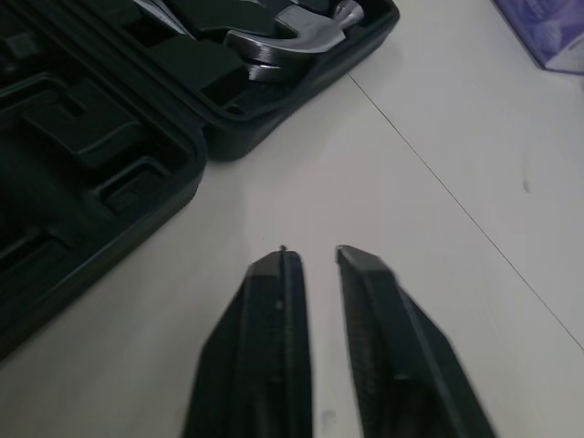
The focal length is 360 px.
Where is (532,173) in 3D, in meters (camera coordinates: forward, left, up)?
(0.287, -0.192, 0.035)

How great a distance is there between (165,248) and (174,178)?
0.033 m

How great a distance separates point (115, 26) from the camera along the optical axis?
15.4 centimetres

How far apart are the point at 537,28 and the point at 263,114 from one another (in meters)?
0.391

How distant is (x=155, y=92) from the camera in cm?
14.8

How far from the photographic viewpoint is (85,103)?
0.142m

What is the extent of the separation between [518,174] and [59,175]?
30.1 cm

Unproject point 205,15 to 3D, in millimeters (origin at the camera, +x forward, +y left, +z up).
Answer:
(197, 48, 111)

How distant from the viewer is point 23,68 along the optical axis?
0.479 ft

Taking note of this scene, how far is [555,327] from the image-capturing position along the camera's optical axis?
215 mm

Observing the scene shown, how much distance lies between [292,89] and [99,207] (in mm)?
110

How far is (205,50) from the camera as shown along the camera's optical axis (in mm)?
179

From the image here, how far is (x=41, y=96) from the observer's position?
5.68 inches

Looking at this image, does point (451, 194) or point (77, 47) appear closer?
point (77, 47)

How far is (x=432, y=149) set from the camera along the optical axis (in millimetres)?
256

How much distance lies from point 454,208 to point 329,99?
4.30 inches

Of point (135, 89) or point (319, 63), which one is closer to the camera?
point (135, 89)

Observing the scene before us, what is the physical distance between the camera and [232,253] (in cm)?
16.1

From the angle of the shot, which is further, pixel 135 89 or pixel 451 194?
pixel 451 194

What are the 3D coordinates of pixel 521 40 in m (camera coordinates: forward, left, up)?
(0.413, -0.264, 0.205)

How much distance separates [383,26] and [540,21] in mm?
261
